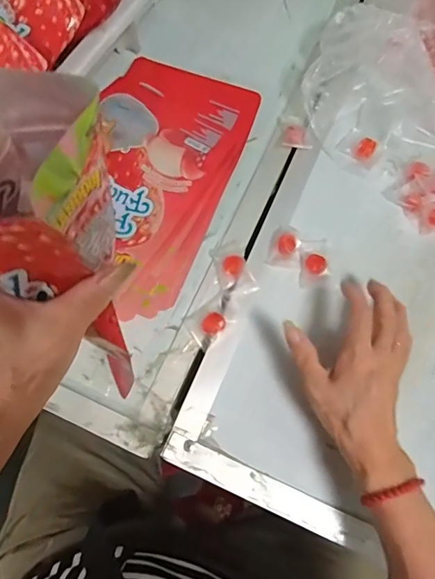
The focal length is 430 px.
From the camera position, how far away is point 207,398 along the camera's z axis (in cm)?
39.8

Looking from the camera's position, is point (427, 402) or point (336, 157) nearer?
point (427, 402)

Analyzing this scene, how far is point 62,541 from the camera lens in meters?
0.43

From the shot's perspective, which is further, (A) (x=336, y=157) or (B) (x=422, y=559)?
(A) (x=336, y=157)

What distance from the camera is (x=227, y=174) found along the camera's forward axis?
0.45m

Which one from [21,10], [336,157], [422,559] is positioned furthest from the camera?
[336,157]

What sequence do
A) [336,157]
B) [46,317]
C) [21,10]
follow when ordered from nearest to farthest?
[46,317] < [21,10] < [336,157]

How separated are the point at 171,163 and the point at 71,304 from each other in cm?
26.1

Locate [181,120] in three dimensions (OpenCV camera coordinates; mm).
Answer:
(-40, -185, 471)

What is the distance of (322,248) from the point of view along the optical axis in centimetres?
44.4

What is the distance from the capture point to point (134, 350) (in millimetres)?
409

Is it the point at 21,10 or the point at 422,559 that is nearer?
the point at 422,559

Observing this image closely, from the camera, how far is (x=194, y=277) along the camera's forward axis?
1.413ft

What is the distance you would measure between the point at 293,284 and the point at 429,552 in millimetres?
240

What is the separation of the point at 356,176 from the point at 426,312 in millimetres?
162

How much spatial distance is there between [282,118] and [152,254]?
0.738ft

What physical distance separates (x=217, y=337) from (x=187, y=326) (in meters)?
0.03

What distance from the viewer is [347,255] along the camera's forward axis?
44.4 cm

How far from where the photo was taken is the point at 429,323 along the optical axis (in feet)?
1.40

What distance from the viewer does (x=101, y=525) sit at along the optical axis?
402 mm

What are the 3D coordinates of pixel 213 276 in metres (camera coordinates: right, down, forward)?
(-0.004, -0.013, 0.432)

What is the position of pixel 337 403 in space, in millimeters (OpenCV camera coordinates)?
(94, 90, 339)

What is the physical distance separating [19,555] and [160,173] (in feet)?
1.36
